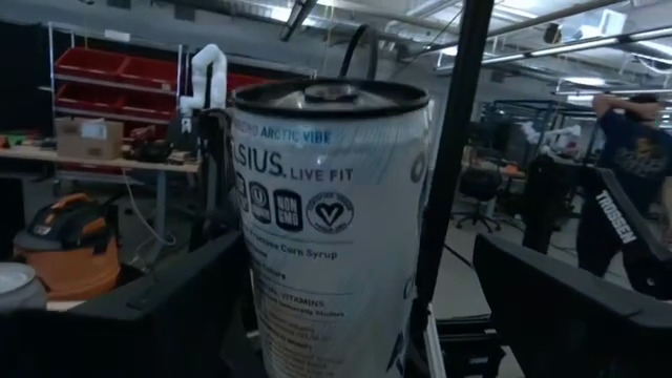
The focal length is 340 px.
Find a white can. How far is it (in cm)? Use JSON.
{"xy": [330, 134], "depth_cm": 7.7}
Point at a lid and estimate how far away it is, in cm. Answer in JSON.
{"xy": [17, 273], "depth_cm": 25.1}
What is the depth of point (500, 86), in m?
5.30
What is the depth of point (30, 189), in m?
3.30
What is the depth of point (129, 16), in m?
4.16
